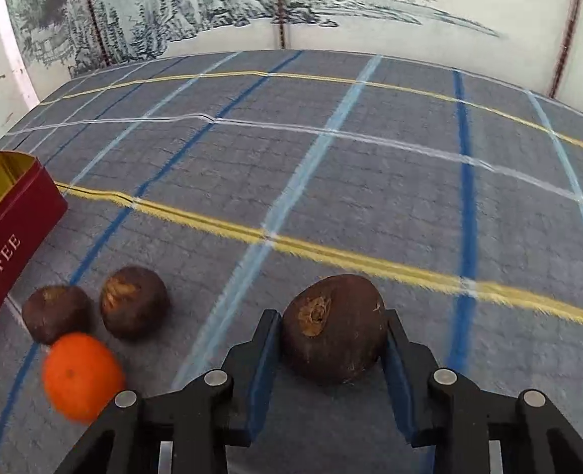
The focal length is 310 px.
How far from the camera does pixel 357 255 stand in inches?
5.82

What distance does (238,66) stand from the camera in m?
0.352

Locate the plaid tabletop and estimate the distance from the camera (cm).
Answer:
[431,199], 16.7 cm

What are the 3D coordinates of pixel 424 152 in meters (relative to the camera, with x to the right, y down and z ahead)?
(0.092, -0.060, 0.197)

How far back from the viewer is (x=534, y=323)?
0.109 meters

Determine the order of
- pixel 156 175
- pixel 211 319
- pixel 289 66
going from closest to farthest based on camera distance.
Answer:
1. pixel 211 319
2. pixel 156 175
3. pixel 289 66

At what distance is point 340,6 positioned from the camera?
40.5 centimetres

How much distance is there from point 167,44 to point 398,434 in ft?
2.455

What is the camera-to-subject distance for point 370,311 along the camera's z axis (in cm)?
9.6

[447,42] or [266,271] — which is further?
[447,42]

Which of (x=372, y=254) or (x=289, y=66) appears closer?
(x=372, y=254)

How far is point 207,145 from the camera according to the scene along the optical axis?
22.8 cm

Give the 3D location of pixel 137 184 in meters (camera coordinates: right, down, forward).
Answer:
(-0.116, -0.038, 0.207)

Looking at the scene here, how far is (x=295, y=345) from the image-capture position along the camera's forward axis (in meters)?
0.101

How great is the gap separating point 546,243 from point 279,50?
40.4 centimetres

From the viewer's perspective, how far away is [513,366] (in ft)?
0.325

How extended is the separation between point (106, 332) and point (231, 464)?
9.0 cm

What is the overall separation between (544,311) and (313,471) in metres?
0.129
